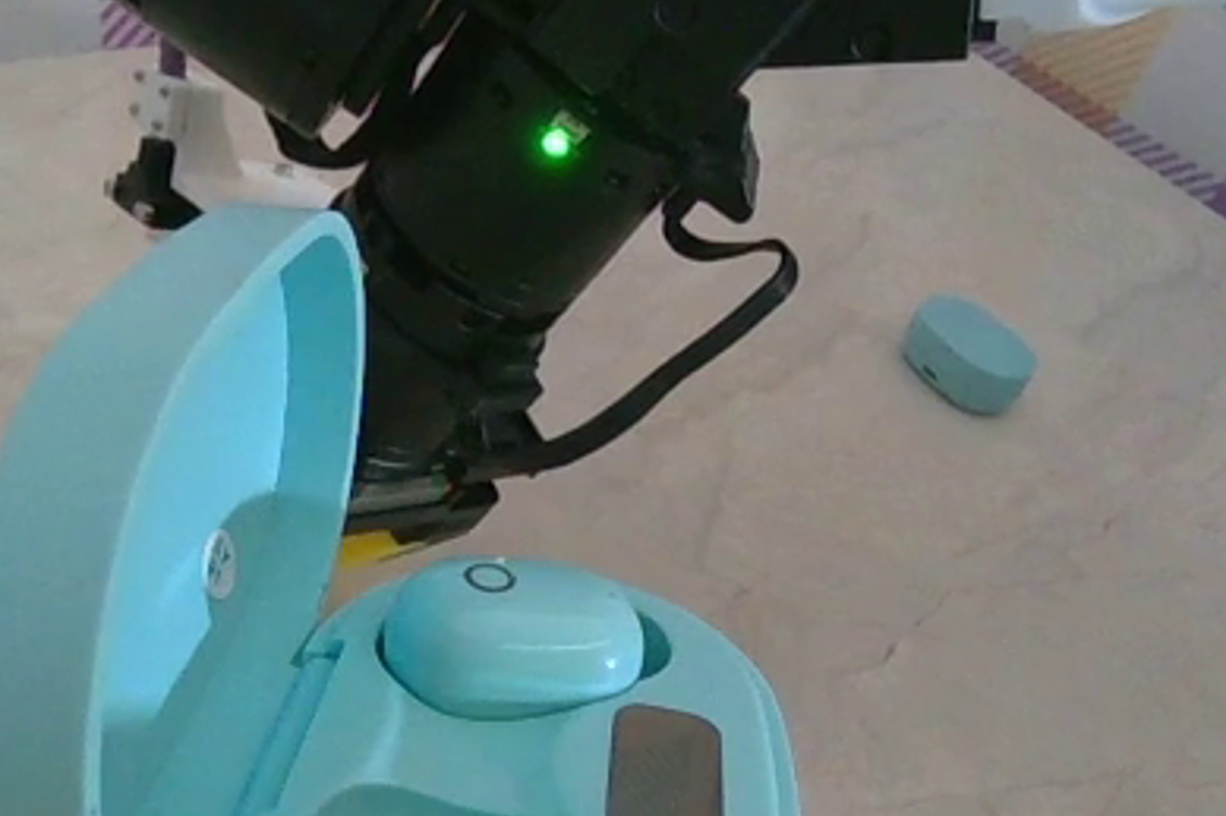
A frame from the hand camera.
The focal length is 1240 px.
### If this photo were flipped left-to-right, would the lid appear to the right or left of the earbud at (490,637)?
right

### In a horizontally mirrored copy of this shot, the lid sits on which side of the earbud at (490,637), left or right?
right

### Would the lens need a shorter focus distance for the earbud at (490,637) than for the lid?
no

